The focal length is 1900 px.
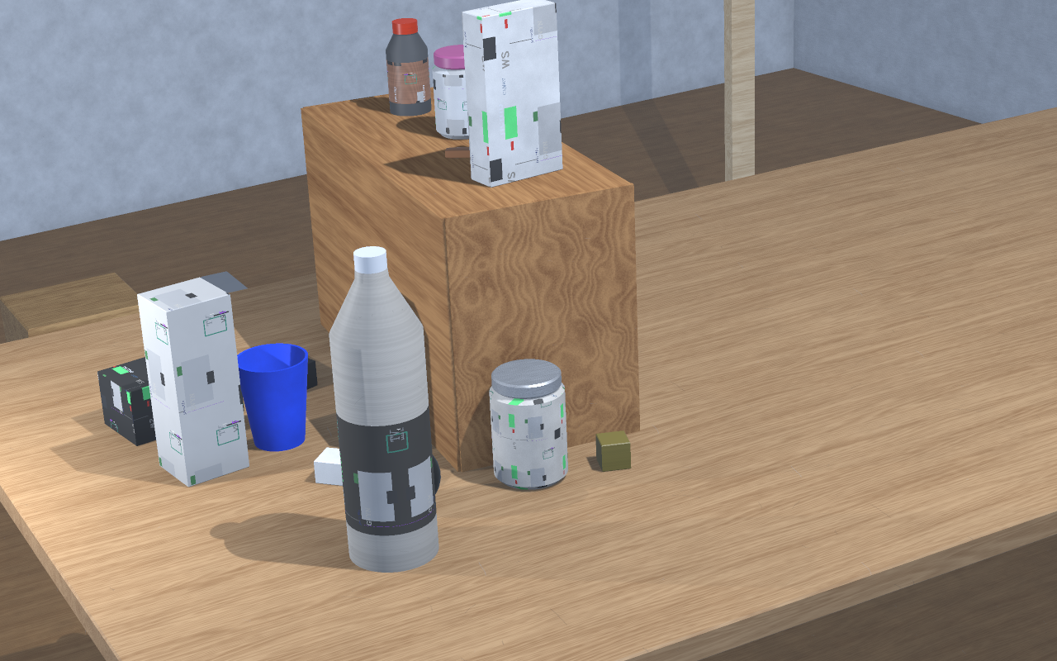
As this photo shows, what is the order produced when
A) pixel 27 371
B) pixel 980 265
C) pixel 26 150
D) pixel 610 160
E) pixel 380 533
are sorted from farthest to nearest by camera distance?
1. pixel 610 160
2. pixel 26 150
3. pixel 980 265
4. pixel 27 371
5. pixel 380 533

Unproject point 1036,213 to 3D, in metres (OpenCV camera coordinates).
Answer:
(0.720, -0.166, 2.690)

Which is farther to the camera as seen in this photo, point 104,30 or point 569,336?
point 104,30

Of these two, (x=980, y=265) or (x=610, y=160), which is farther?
(x=610, y=160)

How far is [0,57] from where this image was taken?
5248 millimetres

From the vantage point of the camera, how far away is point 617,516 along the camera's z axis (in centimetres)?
190.5

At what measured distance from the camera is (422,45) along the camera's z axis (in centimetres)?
224.5

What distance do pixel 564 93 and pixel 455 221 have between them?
4433 millimetres

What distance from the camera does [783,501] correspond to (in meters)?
1.919

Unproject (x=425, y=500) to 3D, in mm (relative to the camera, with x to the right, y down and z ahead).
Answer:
(-98, 162, 1814)

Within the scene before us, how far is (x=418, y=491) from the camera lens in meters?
1.802

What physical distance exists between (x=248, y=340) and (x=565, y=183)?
576 mm

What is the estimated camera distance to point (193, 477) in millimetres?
2010

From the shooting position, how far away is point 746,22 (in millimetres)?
4499

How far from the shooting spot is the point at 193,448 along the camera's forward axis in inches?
78.71

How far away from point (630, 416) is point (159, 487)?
0.511 m

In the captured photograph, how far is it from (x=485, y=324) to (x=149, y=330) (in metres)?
0.352
